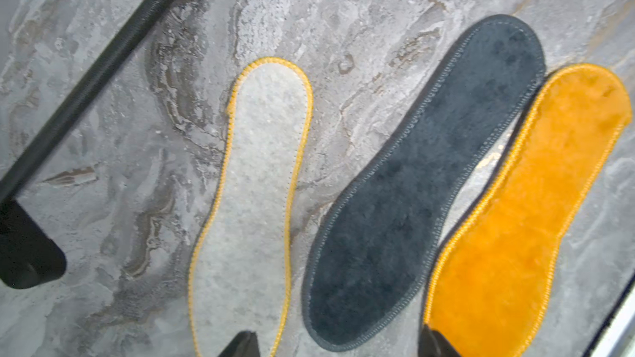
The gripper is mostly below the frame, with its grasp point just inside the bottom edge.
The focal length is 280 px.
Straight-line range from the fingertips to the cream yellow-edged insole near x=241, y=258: 152mm.
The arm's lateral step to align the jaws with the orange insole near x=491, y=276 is 108mm right.
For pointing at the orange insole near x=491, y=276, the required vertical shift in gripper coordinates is down.
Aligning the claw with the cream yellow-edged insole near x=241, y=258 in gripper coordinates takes 79mm left and 61mm down.
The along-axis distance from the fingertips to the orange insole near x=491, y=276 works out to 92mm.
